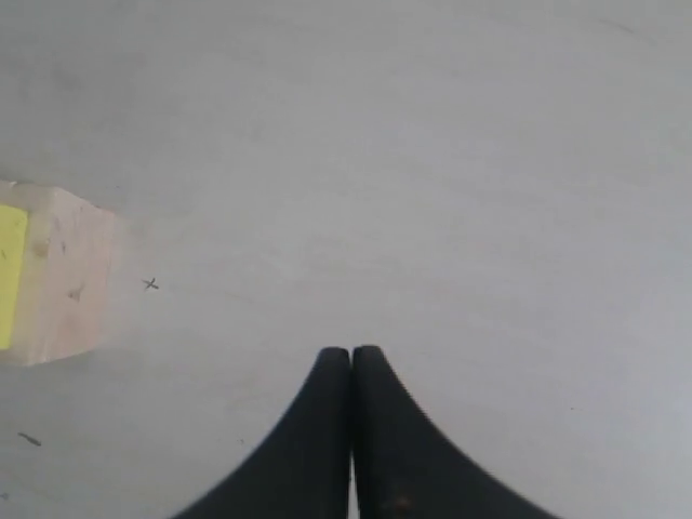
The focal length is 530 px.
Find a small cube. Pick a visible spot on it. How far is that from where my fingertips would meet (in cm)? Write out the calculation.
Where the fingertips would meet: pixel (351, 388), depth ≈ 12.0 cm
Small cube: pixel (54, 235), depth ≈ 24.2 cm
Ahead = object depth − fingertip depth = 24.2 − 12.0 = 12.2 cm
Right of the fingertips ≈ -13.2 cm
Down from the fingertips ≈ -3.5 cm
Total distance = √(ahead² + right² + down²) = √(12.2² + (-13.2)² + (-3.5)²) = 18.3 cm
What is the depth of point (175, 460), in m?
0.30
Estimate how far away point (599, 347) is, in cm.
33.3
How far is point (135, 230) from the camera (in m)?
0.32
